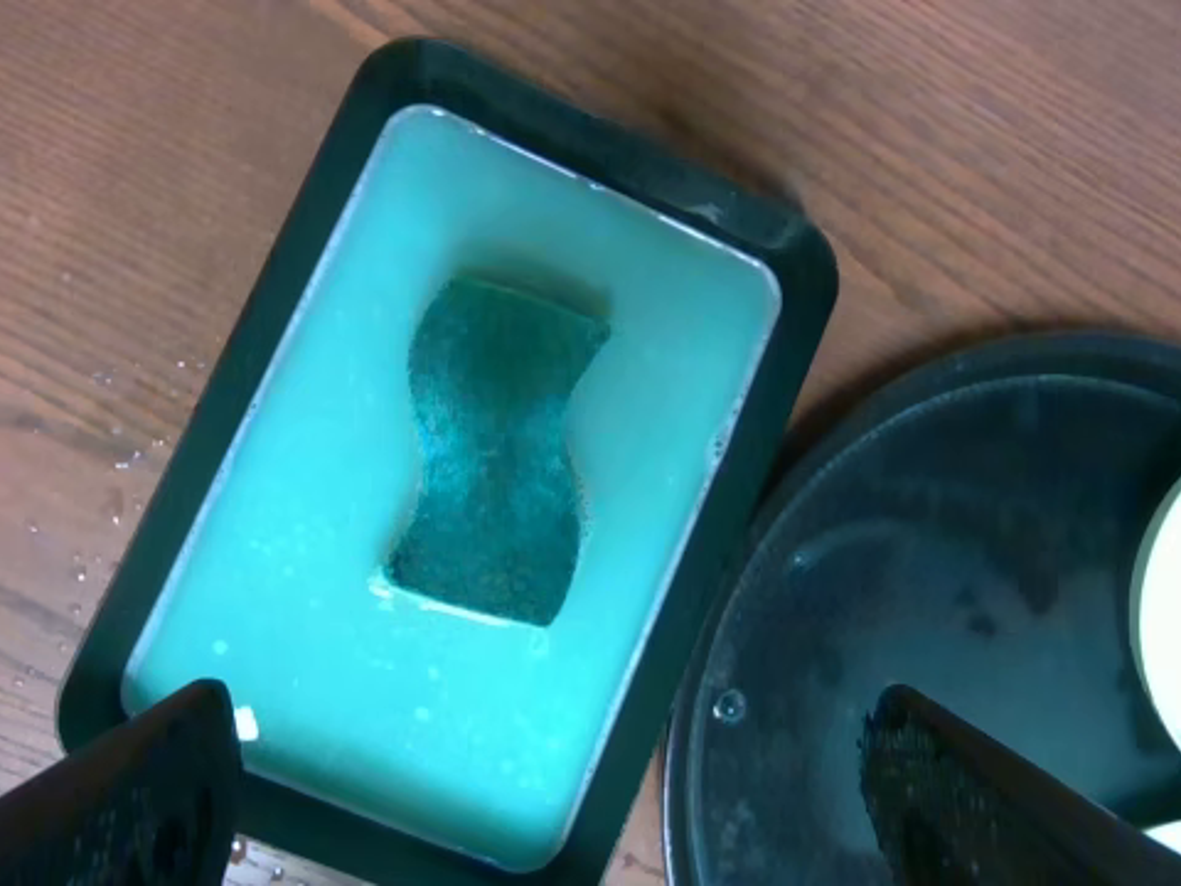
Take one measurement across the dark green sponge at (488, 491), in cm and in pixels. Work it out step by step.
Real size ~ 11.4 cm
Edges: (471, 610), (517, 291)
Apparent size = sqrt((517 - 471)**2 + (610 - 291)**2) = 322 px
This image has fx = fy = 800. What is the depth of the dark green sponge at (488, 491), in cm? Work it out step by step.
Distance = focal length * real size / apparent size = 800 * 11.4 / 322 = 28.3 cm
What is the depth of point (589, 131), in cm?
29.7
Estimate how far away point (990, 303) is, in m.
0.344
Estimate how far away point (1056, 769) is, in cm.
33.2
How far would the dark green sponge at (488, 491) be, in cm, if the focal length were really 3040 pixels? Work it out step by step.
Distance = focal length * real size / apparent size = 3040 * 11.4 / 322 = 107.6 cm
